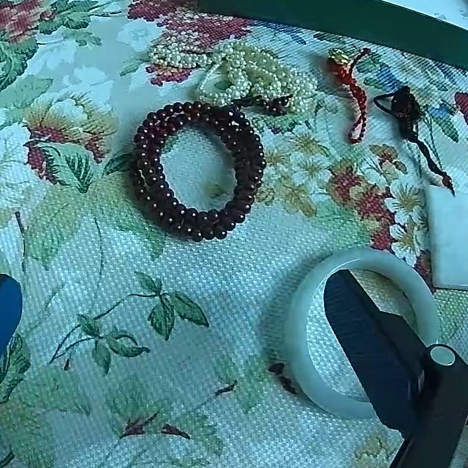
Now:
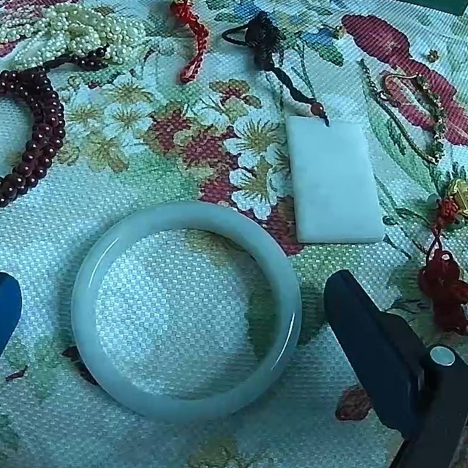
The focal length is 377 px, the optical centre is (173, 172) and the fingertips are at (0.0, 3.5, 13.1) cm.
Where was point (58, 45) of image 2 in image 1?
[244, 85]
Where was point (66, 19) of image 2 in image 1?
[243, 59]
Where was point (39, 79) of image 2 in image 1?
[236, 118]
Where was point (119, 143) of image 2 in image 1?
[306, 190]
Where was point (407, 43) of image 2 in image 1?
out of view
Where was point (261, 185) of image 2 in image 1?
[410, 240]
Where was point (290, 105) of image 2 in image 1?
[427, 174]
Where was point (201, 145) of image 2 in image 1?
[369, 201]
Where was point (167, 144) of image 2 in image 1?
[345, 197]
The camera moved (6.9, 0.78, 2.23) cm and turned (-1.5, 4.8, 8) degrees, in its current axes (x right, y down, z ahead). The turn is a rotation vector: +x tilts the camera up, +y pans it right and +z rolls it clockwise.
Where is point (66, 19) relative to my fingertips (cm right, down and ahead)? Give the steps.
In image 1: (243, 59)
Lens distortion: too large to triangulate
Estimated depth ≈ 18.3 cm
Right of the camera ≈ -5.7 cm
Down from the camera ≈ -8.1 cm
From the fingertips = (right, down, depth) - fingertips = (-5.7, -8.1, 18.3) - (0.0, 3.5, 13.1) = (-5.7, -11.6, 5.2) cm
Between the fingers? no
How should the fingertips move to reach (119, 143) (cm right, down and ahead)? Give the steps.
In image 1: (306, 190)
Lens distortion: small
With the camera's turn undone = (306, 190) rotated by (1.5, -4.8, -8) degrees = (272, 164)
Disparity in x = 272 - 119 = 153 px
Pixels from centre = 272 - 173 = 99 px
Depth = (focal length * move right - pixels from centre * move ahead) / disparity = (377 * 6.9 - 99 * 2.23) / 153 = (2601.3 - 220.77) / 153 = 2380.53 / 153 = 15.6 cm
Right of the camera = (x - centre x) * depth / focal length = (119 - 173) * 15.6 / 377 = -2.2 cm
Down from the camera = (y - centre y) * depth / focal length = (143 - 172) * 15.6 / 377 = -1.2 cm
From the fingertips = (right, down, depth) - fingertips = (-2.2, -1.2, 15.6) - (0.0, 3.5, 13.1) = (-2.2, -4.7, 2.5) cm
Between the fingers? no
